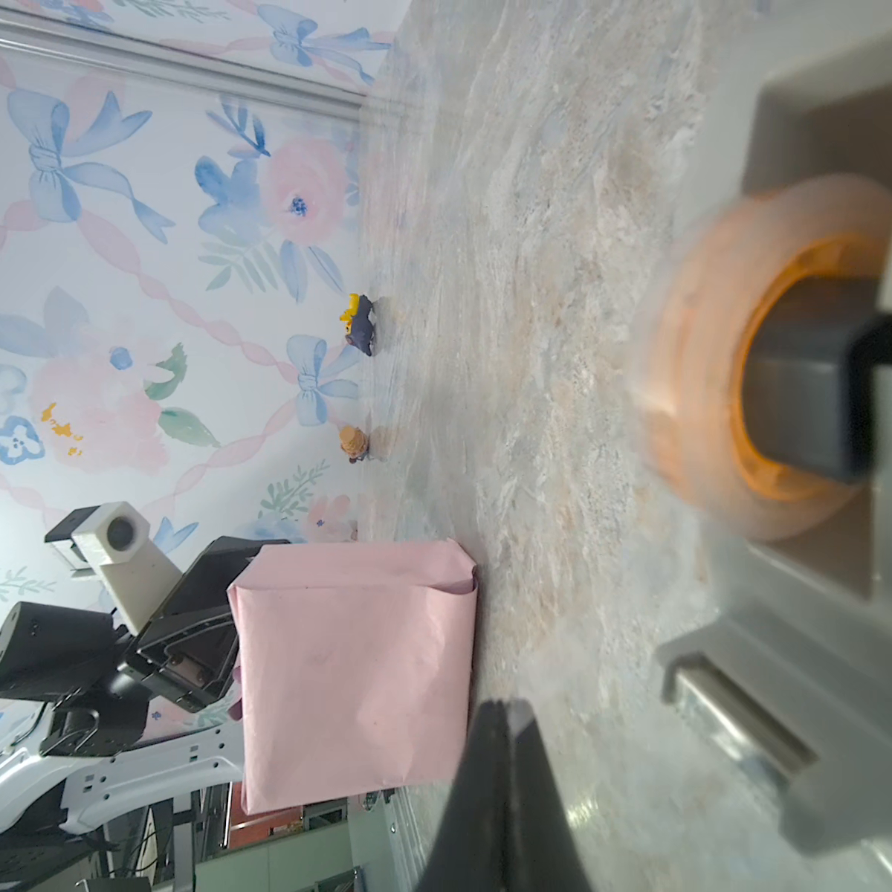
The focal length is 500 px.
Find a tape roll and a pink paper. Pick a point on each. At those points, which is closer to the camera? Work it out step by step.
Tape roll: pixel (794, 233), depth ≈ 6.1 cm
Pink paper: pixel (354, 618), depth ≈ 29.0 cm
Compare the depths: 6.1 < 29.0
Closer to the camera: tape roll
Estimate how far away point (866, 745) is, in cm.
7.6
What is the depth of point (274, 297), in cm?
78.8
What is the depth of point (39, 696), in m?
0.366
